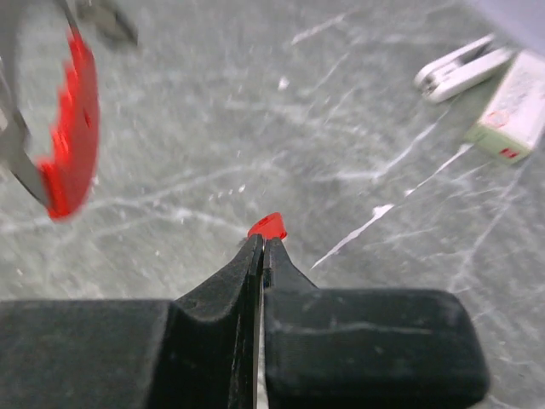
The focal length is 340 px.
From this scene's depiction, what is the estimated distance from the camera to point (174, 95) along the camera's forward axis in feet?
1.21

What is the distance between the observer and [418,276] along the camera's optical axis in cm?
29.9

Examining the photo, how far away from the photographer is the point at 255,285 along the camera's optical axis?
0.09m

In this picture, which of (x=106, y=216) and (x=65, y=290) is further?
(x=106, y=216)

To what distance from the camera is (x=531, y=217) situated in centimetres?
32.3

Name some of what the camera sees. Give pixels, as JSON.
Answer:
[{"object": "red-tagged key", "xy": [268, 226]}]

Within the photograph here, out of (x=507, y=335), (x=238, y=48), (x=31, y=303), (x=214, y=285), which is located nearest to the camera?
(x=31, y=303)

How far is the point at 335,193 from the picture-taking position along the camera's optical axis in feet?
1.07

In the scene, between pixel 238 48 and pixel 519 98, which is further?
pixel 238 48

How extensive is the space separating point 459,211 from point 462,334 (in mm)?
332

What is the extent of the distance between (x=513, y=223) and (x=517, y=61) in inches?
6.73

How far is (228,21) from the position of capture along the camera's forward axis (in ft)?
1.35

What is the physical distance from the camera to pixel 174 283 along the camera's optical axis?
29.3 centimetres

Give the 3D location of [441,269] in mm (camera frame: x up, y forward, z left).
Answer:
(-61, 302, -148)

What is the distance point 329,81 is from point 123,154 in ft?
0.78

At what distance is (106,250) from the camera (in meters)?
0.30

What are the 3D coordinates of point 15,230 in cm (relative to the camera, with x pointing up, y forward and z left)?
(-2.6, 30.7, 24.4)

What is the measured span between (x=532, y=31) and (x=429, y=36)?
130 mm
